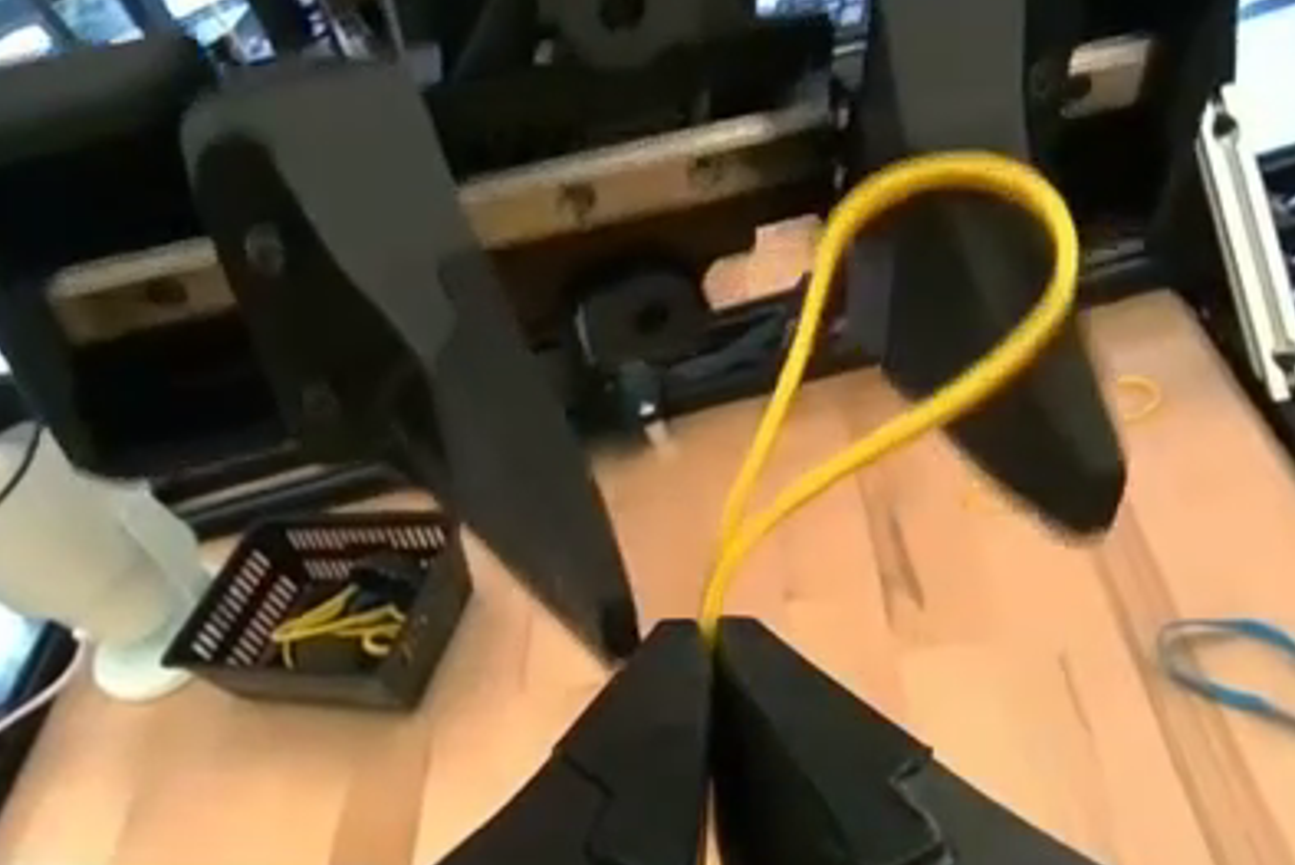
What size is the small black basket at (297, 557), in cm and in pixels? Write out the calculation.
Real size ≈ 16.0 cm
Edge pixels: (192, 611), (461, 611)
Apparent size = 461 - 192 = 269 px
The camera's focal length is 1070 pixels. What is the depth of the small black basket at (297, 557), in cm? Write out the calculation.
Distance = focal length × real size / apparent size = 1070 × 16.0 / 269 = 63.6 cm
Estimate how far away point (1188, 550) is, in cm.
47.1
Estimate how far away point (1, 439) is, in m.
0.584
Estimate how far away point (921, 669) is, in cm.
47.5
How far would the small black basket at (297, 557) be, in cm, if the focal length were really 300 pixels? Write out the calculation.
Distance = focal length × real size / apparent size = 300 × 16.0 / 269 = 17.8 cm
